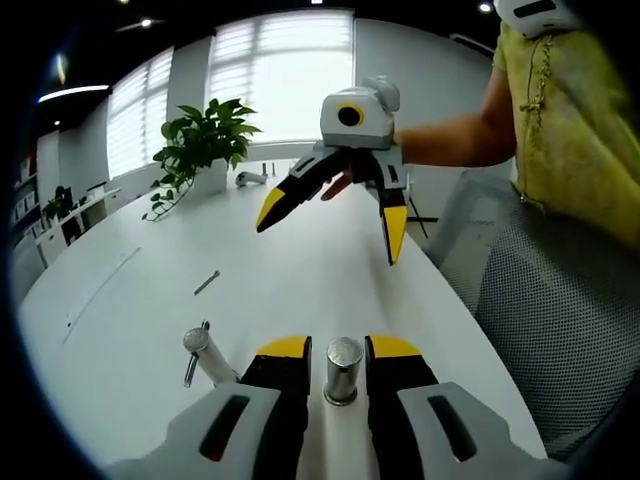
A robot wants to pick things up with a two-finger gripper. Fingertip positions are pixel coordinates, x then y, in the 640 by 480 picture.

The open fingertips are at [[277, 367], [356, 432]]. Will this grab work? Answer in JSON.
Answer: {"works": false, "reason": "slips"}

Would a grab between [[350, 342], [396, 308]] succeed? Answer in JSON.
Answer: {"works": false, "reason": "misses"}

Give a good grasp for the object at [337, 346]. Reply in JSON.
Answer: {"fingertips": [[310, 372], [373, 377]]}

